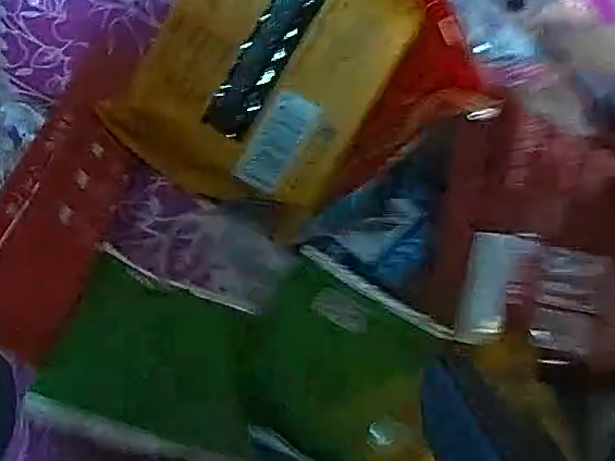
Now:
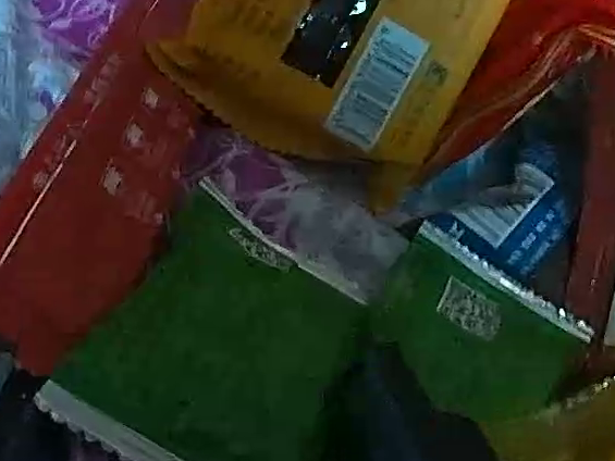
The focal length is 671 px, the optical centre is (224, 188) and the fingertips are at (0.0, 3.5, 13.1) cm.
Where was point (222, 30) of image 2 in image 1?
[156, 94]
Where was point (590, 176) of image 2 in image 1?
[447, 209]
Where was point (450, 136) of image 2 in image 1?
[335, 180]
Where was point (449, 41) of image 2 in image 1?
[336, 107]
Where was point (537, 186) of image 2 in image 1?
[403, 216]
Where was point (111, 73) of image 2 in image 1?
[66, 128]
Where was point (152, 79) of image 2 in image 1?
[98, 134]
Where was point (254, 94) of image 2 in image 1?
[178, 145]
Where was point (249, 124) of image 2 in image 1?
[173, 171]
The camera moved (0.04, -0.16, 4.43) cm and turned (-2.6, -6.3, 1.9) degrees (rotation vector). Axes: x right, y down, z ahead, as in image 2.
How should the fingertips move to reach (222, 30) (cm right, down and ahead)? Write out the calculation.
Same point in image 1: (156, 94)
Lens distortion: too large to triangulate
Depth ≈ 15.4 cm
Right of the camera = (x − centre x) × depth / focal length = (222 − 224) × 15.4 / 671 = 0.0 cm
Down from the camera = (y − centre y) × depth / focal length = (30 − 188) × 15.4 / 671 = -3.6 cm
From the fingertips = (right, down, depth) − fingertips = (0.0, -3.6, 15.4) − (0.0, 3.5, 13.1) = (0.0, -7.1, 2.3) cm
If I closed now, would that point be between the fingertips? no
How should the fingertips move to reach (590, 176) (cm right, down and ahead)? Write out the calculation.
Same point in image 1: (447, 209)
Lens distortion: too large to triangulate
Depth ≈ 14.2 cm
Right of the camera ≈ 8.7 cm
Down from the camera ≈ -0.3 cm
From the fingertips = (right, down, depth) − fingertips = (8.7, -0.3, 14.2) − (0.0, 3.5, 13.1) = (8.7, -3.8, 1.1) cm
If I closed now, would that point be between the fingertips? no
